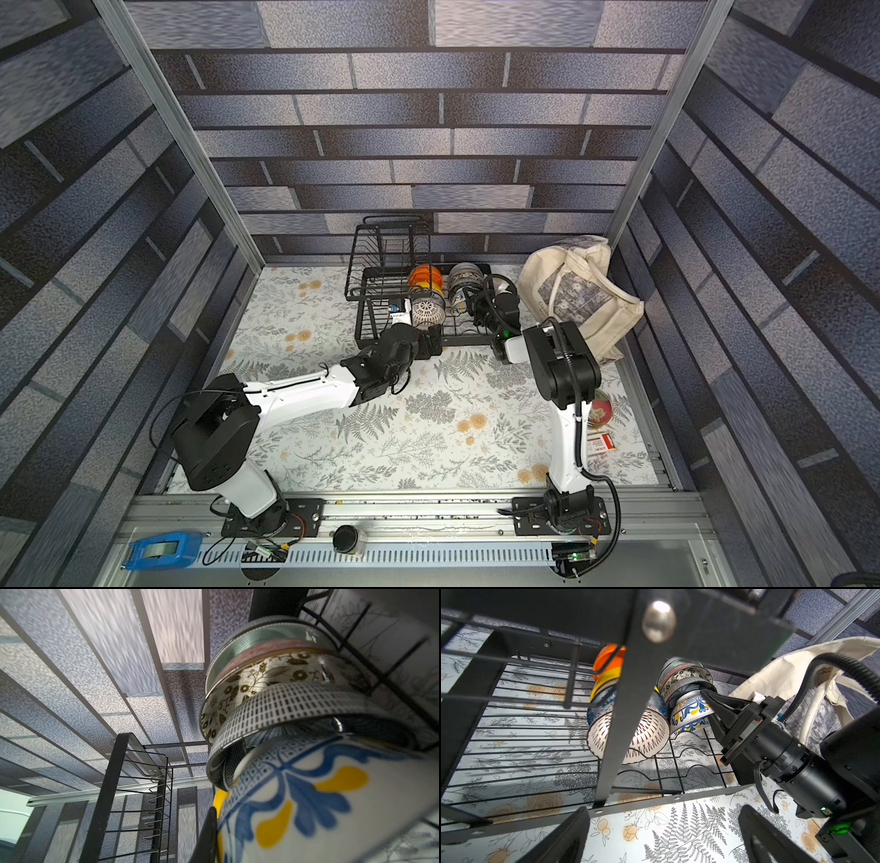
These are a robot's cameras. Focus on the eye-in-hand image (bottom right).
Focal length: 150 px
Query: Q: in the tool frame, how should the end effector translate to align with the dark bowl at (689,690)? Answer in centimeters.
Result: Right by 4.6 cm; up by 1.8 cm.
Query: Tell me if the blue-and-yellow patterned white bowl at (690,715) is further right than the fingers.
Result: Yes.
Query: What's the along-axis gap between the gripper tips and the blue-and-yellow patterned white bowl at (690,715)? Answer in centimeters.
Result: About 15.0 cm.
